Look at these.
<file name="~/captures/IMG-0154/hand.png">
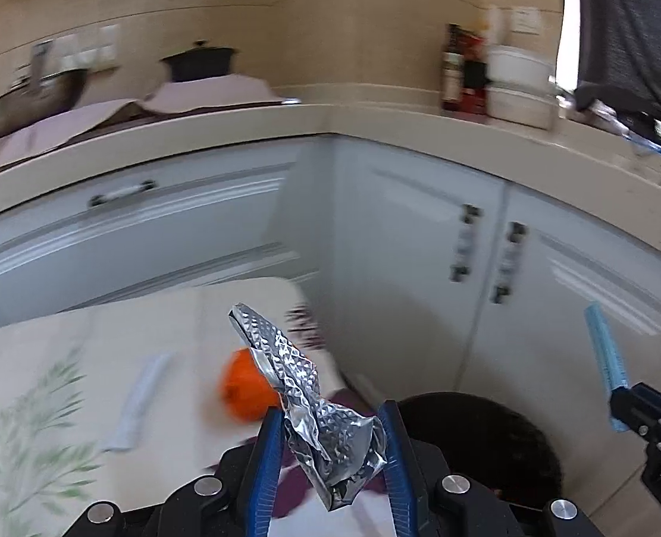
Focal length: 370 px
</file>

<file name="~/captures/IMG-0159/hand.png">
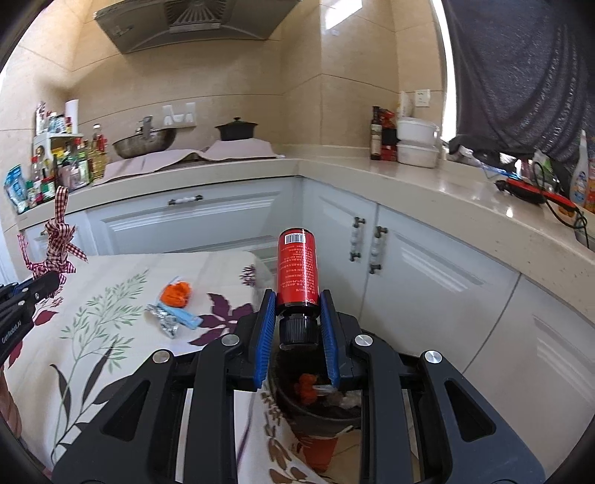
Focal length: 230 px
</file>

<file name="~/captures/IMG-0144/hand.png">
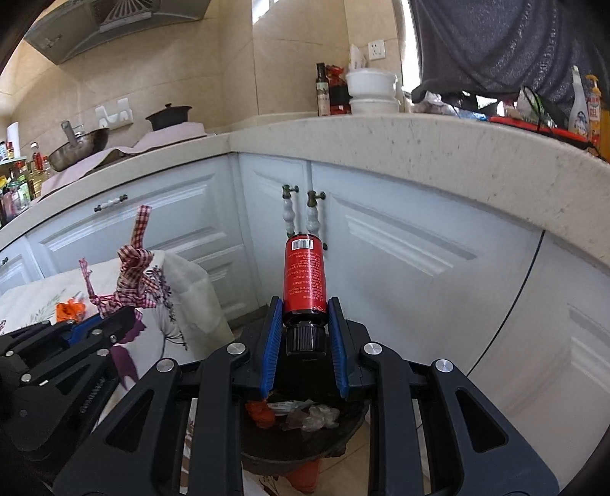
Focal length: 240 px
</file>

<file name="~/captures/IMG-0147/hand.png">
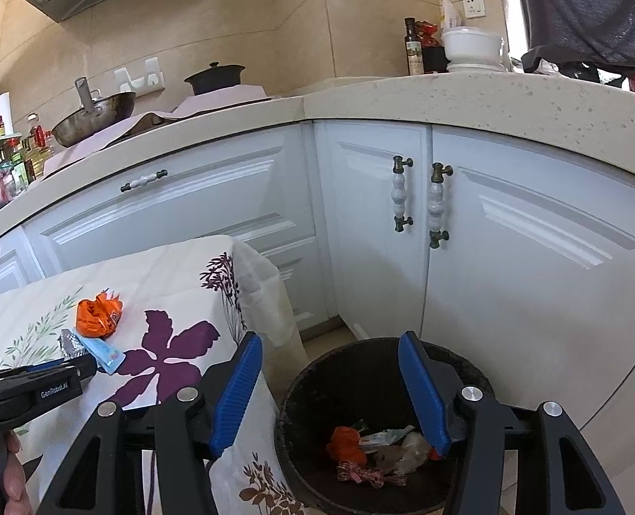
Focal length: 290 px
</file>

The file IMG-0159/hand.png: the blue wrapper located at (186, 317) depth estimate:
29.9 cm
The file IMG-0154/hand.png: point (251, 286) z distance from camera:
40.2 cm
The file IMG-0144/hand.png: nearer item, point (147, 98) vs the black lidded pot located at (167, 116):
the black lidded pot located at (167, 116)
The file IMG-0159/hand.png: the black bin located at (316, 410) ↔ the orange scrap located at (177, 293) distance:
39.1 cm
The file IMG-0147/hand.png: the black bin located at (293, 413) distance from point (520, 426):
32.5 cm
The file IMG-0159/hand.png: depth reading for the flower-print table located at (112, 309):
29.7 cm
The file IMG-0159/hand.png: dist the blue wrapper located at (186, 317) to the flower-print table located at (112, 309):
16.9 cm
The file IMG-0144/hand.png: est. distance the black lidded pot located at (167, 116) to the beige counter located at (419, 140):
91.9 cm
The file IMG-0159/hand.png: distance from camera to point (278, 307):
11.4 cm
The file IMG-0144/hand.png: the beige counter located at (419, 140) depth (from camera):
16.7 cm
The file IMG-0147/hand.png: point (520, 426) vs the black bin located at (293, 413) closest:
point (520, 426)
